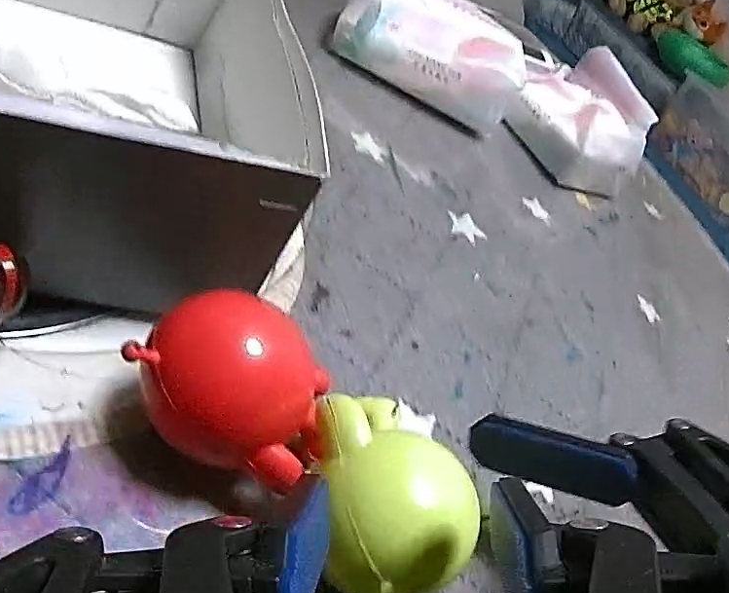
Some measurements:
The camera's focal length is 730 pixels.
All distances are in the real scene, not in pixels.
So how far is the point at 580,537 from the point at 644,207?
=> roughly 20.6 inches
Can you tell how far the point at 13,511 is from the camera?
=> roughly 6.5 inches
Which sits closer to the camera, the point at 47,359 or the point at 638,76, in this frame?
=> the point at 47,359
